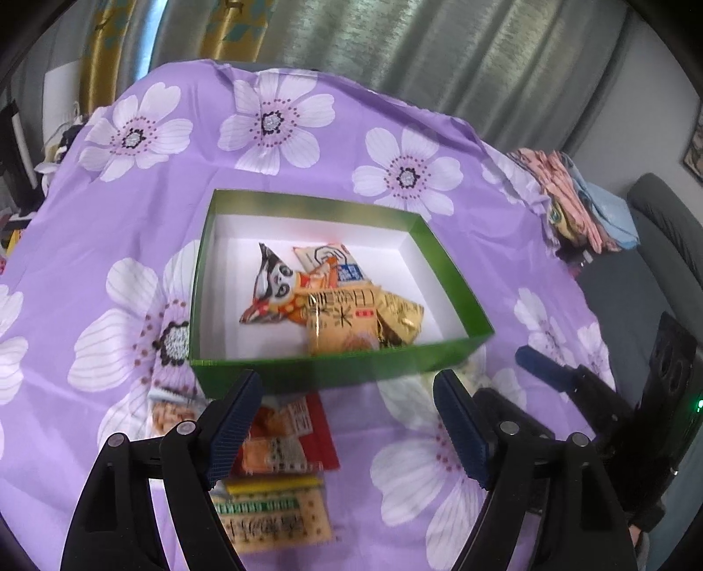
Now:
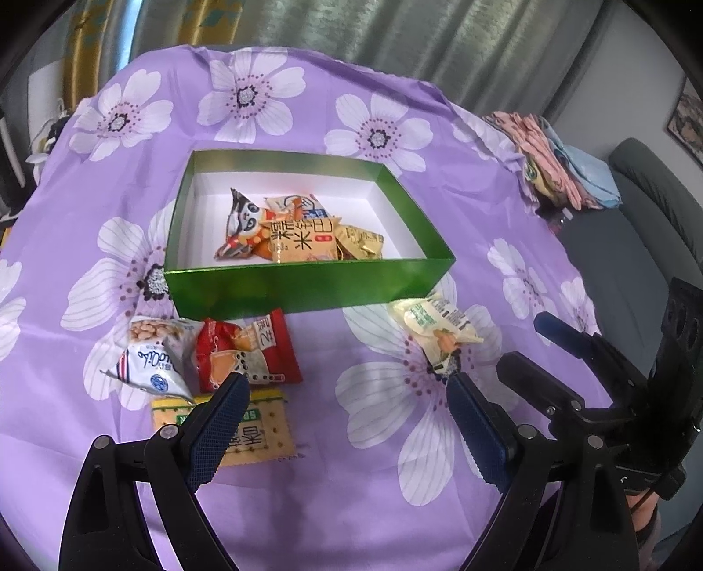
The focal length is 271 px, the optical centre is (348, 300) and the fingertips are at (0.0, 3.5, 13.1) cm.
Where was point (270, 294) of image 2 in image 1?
[305, 377]
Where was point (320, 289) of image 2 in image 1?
[360, 372]
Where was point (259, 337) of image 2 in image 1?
[294, 422]
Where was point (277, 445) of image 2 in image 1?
[316, 531]
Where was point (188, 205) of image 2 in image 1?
[209, 255]
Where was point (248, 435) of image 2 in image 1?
[286, 523]
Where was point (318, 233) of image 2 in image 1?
[359, 307]
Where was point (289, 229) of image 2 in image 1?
[328, 304]
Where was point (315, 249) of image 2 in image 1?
[355, 326]
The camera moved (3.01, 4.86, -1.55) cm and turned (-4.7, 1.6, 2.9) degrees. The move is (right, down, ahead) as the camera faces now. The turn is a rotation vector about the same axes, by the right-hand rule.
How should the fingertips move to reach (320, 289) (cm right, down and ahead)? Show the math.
Match in image 1: (360, 372)
Lens distortion: small
Without the rotation = (360, 372) rotated by (4.7, -1.6, -2.9) degrees = (355, 348)
Disparity in y = 348 − 289 = 59 px
Pixels from centre = 348 − 300 = 48 px
Depth = (focal length × move down − pixels from centre × move ahead) / disparity = (271 × 4.86 − 48 × (-1.55)) / 59 = (1317.06 − (-74.4)) / 59 = 1391.46 / 59 = 23.6 cm
Right of the camera = (x − centre x) × depth / focal length = (320 − 348) × 23.6 / 271 = -2.4 cm
Down from the camera = (y − centre y) × depth / focal length = (289 − 300) × 23.6 / 271 = -1.0 cm
From the fingertips = (right, down, depth) − fingertips = (-2.4, -1.0, 23.6) − (0.0, 3.5, 13.1) = (-2.4, -4.5, 10.5) cm
Would closing now pinch that exact spot? no
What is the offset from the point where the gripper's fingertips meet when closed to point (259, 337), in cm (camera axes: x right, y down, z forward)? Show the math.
Match in image 1: (294, 422)
Lens distortion: too large to triangulate
Estimated depth ≈ 20.8 cm
Right of the camera ≈ -7.2 cm
Down from the camera ≈ 3.0 cm
From the fingertips = (right, down, depth) − fingertips = (-7.2, 3.0, 20.8) − (0.0, 3.5, 13.1) = (-7.2, -0.5, 7.7) cm
Would closing now pinch that exact spot? no
